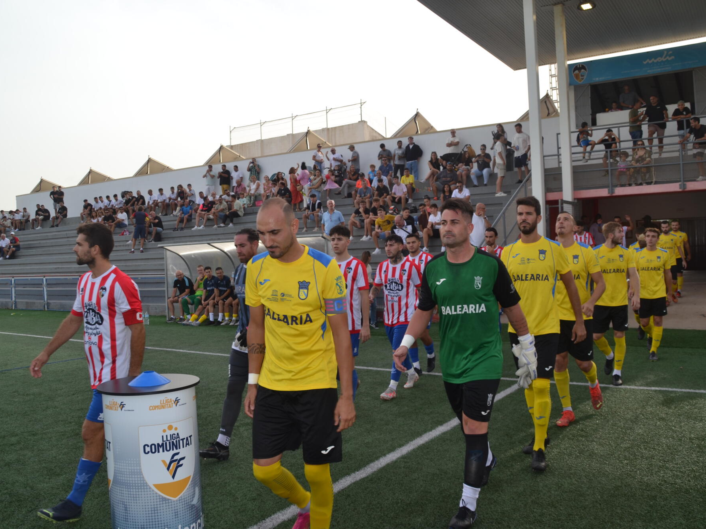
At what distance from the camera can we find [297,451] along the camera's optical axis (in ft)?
17.6

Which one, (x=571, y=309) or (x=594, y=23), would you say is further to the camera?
(x=594, y=23)

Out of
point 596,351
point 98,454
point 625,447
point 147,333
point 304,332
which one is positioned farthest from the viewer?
point 147,333

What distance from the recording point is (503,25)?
684 inches

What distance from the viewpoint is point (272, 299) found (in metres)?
3.37

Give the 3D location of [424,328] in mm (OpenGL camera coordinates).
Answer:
(520, -471, -4192)

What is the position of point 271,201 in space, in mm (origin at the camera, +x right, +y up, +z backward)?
(-465, 361, -3283)

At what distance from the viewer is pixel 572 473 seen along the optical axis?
4542 millimetres

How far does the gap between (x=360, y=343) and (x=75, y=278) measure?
17631 millimetres

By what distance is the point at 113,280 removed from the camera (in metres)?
4.15

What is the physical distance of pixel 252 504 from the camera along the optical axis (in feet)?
13.7

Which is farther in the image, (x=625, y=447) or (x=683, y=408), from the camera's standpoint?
(x=683, y=408)

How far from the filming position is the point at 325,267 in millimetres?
3365

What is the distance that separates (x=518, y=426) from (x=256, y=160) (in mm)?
24074

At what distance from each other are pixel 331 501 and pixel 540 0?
16.7 m

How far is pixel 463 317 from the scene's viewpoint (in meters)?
3.91

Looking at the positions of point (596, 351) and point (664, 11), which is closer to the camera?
point (596, 351)

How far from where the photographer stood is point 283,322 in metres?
3.35

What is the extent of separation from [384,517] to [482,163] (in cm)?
1610

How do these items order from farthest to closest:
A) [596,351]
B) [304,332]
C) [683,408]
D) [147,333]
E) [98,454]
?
1. [147,333]
2. [596,351]
3. [683,408]
4. [98,454]
5. [304,332]

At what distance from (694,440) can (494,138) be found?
14840 millimetres

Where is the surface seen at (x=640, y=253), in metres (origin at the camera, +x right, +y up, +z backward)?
(4.79, 0.18, -9.51)

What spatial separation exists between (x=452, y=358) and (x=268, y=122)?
31.7 m
